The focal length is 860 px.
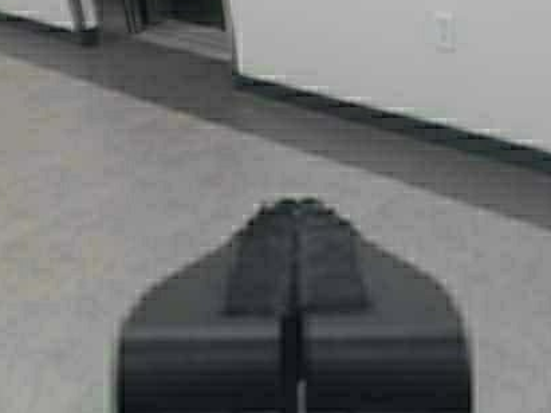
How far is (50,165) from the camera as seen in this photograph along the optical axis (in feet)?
10.03

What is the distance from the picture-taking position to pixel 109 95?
3.62m

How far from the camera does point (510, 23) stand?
253.8 cm

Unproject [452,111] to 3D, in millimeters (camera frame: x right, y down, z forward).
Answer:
(580, -311, 2825)

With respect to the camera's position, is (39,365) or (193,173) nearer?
(39,365)

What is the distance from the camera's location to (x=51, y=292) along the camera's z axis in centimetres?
234.5

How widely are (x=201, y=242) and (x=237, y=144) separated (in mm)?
668

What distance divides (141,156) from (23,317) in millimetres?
935

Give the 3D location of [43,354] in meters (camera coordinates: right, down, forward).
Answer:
(-0.547, 0.351, 2.109)

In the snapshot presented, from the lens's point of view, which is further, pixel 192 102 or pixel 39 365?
pixel 192 102

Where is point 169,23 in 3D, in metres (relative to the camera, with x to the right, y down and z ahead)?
(-0.542, -0.938, 4.456)

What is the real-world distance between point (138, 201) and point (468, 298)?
3.710 feet

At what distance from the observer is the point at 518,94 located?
8.578ft

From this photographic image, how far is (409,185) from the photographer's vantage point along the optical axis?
265.5cm

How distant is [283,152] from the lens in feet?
9.71

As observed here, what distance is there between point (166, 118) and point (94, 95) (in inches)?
18.51

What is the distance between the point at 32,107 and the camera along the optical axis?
3.59m

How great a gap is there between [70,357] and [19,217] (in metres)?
0.79

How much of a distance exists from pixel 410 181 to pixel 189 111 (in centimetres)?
105.9

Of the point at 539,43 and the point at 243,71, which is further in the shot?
the point at 243,71

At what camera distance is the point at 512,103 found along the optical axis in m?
2.65
